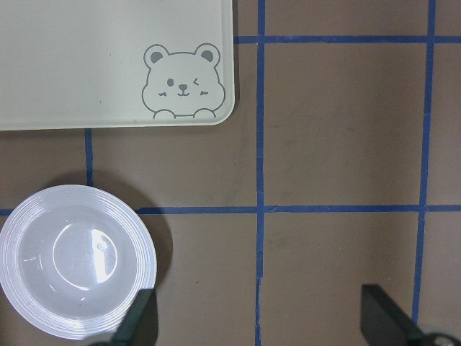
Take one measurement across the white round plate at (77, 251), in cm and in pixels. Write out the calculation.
Physical size ≈ 21.6 cm
Opposite edges: (23, 316), (123, 203)
Size in the image = √((123 - 23)² + (316 - 203)²) = 151 px
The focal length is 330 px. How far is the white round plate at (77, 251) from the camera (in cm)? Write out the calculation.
Depth = focal length × physical size / size in the image = 330 × 21.6 / 151 = 47.2 cm
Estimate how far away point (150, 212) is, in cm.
48.4
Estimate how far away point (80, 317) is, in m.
0.477
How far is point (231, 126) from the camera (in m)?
0.472
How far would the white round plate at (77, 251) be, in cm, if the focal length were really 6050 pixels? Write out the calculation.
Depth = focal length × physical size / size in the image = 6050 × 21.6 / 151 = 865.4 cm
